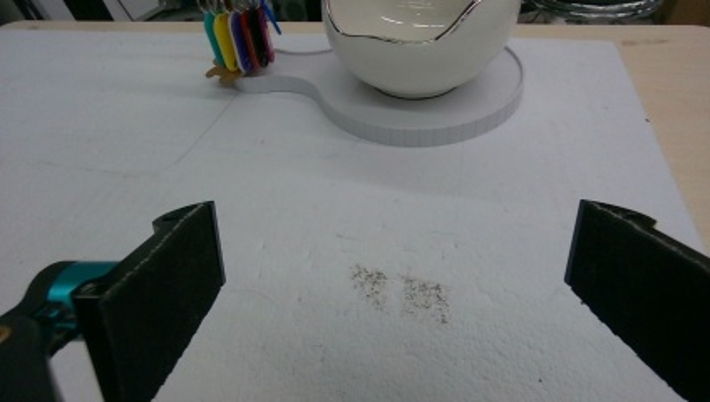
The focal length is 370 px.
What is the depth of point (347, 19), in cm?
26.9
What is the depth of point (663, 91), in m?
0.28
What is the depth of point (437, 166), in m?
0.24
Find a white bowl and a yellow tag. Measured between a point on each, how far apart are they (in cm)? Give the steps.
White bowl: pixel (416, 46), depth: about 21.4 cm
Yellow tag: pixel (223, 34), depth: about 28.9 cm
Gap in the image plane: about 14.7 cm
Depth gap = 28.9 - 21.4 = 7.5 cm
Distance = sqrt(gap in the image plane^2 + depth gap^2) = sqrt(14.7^2 + 7.5^2) = 16.5 cm
